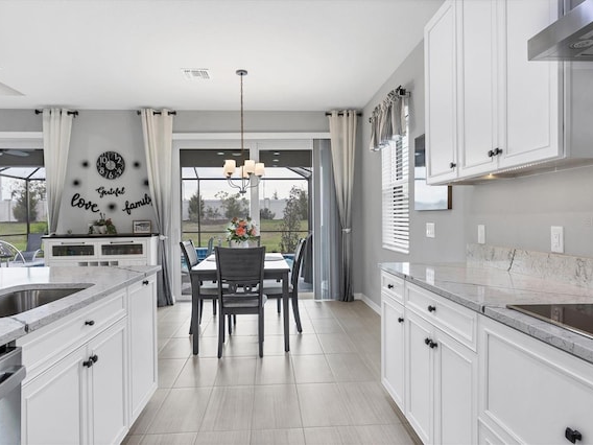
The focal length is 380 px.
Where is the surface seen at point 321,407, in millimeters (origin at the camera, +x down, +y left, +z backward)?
(1164, -153, -2396)

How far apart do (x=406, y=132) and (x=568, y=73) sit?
2.32 metres

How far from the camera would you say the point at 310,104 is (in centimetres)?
519

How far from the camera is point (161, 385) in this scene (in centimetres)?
272

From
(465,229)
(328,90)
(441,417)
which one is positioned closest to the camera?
(441,417)

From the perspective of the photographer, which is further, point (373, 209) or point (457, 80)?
point (373, 209)

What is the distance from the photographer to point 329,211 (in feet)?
17.8

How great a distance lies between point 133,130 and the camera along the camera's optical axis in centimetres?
534

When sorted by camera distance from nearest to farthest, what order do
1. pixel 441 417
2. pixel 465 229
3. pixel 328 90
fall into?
pixel 441 417, pixel 465 229, pixel 328 90

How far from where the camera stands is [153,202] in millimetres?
5220

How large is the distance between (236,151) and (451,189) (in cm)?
355

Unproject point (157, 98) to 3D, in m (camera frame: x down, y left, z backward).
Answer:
(-1.59, 1.80, -4.87)

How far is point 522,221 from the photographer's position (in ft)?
6.79

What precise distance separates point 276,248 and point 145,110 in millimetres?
2648

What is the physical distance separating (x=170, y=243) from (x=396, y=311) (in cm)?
396

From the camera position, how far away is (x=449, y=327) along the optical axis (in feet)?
5.16

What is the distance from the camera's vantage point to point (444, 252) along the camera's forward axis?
305cm

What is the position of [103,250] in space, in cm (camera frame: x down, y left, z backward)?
(36, 249, -488)

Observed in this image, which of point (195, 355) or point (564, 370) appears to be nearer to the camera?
point (564, 370)

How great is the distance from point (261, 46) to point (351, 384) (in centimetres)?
293

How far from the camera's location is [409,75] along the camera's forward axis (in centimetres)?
368

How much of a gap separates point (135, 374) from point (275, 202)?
3.81m

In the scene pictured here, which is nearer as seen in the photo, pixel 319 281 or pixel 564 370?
pixel 564 370
